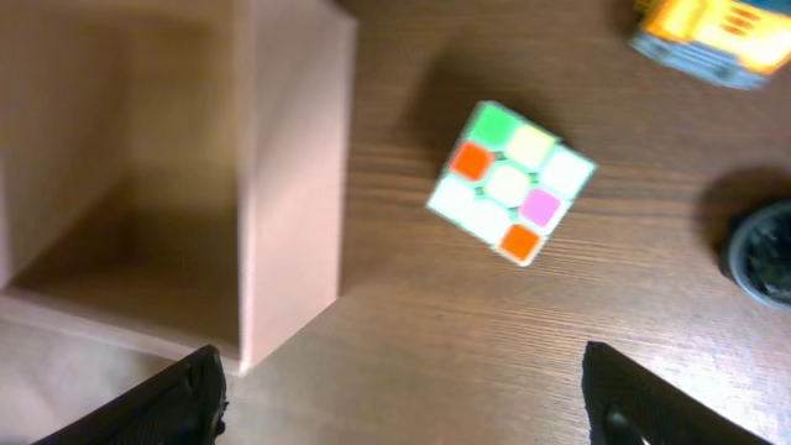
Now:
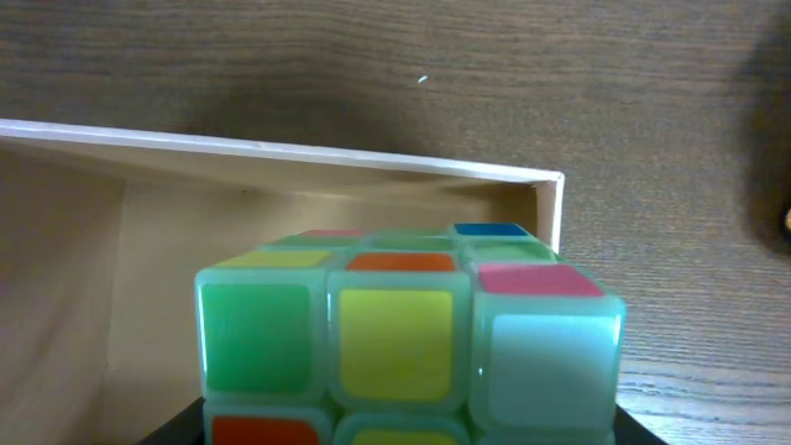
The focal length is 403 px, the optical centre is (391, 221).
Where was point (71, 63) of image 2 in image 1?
out of view
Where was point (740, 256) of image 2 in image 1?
[598, 53]
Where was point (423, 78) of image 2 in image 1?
out of view
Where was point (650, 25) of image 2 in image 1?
out of view
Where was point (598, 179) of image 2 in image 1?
out of view
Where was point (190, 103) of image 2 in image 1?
out of view
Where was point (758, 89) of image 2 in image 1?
out of view
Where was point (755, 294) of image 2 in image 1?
[609, 91]
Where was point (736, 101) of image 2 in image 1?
out of view
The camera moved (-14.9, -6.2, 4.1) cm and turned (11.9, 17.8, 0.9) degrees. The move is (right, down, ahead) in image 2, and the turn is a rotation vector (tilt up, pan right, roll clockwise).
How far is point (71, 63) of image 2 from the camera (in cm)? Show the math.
Match in image 1: out of view, so can't triangulate
Estimated depth ~ 21.2 cm
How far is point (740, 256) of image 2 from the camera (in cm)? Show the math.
Match in image 1: (598, 53)
Lens distortion: small
With the camera's turn undone = (598, 53) rotated by (-11.9, -17.8, -0.9) degrees = (449, 154)
Parallax in x = 449 - 740 = -291 px
Pixels from centre = 449 - 391 = 58 px
Depth = (focal length * move right - pixels from centre * move ahead) / parallax = (403 * (-14.9) - 58 * 4.1) / (-291) = (-6004.7 - 237.8) / (-291) = -6242.5 / (-291) = 21.5 cm
